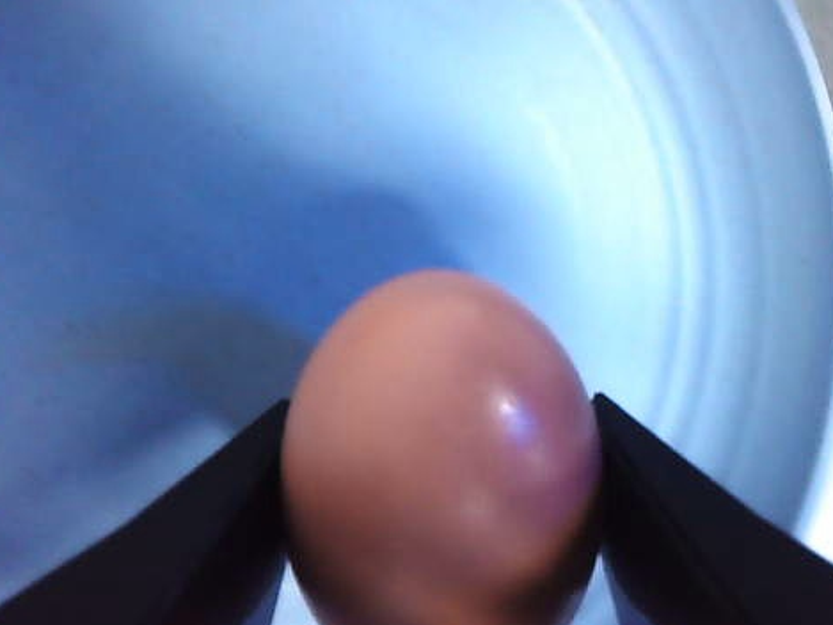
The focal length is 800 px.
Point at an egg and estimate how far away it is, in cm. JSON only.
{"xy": [441, 451], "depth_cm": 9.2}
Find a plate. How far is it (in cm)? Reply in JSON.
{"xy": [221, 64], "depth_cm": 15.0}
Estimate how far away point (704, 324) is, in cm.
17.7
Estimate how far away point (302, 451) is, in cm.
9.8
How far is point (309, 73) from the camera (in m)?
0.155
